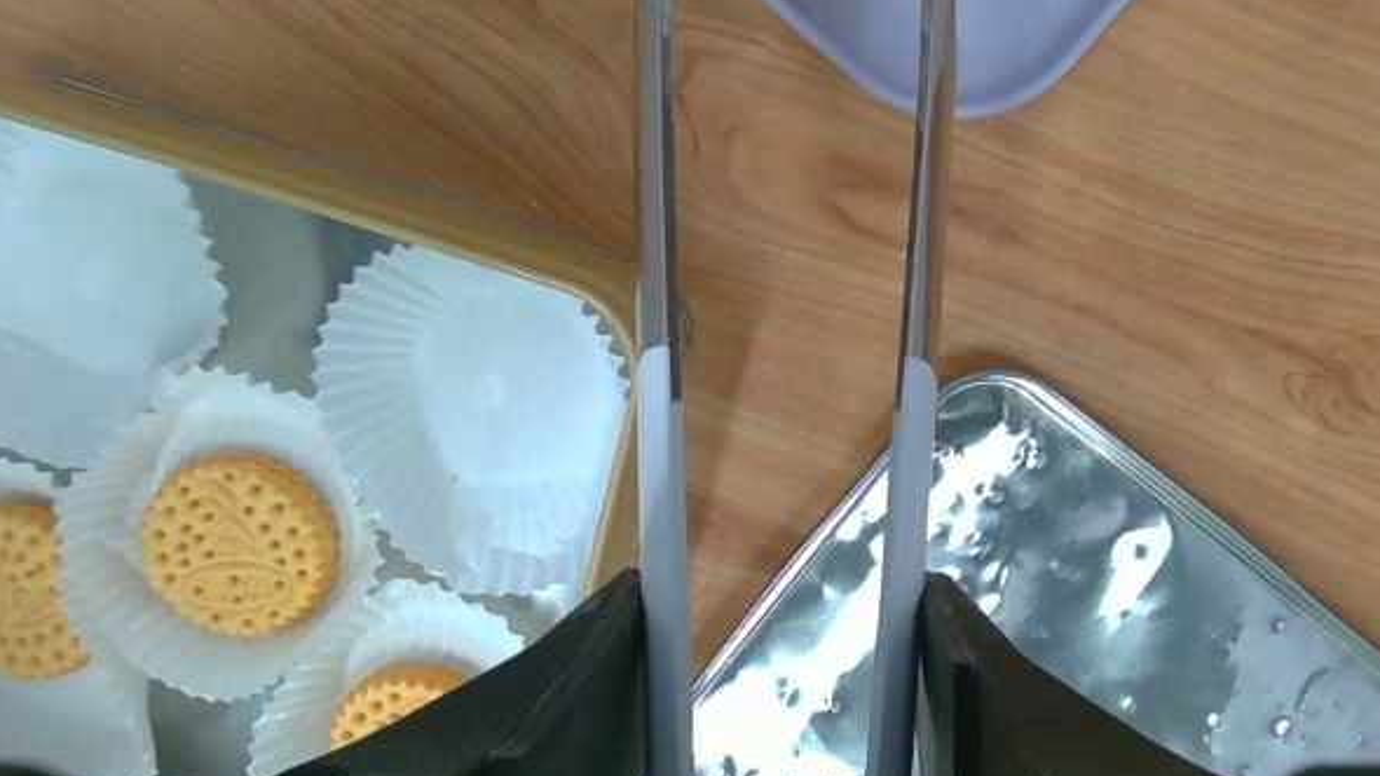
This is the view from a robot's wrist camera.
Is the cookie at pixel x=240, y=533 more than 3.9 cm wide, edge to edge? Yes.
